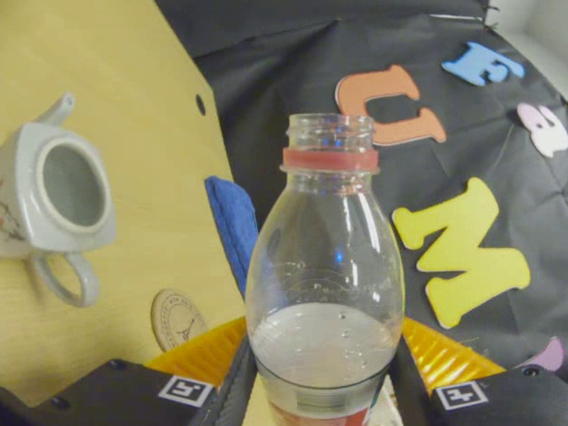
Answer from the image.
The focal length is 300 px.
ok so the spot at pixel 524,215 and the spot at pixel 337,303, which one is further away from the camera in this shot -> spot at pixel 524,215
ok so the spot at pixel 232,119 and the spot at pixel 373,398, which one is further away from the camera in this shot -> spot at pixel 232,119
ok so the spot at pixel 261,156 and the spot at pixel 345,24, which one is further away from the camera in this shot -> spot at pixel 345,24
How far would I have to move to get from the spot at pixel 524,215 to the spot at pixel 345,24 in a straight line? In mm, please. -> 1084
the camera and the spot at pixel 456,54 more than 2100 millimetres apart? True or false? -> False.
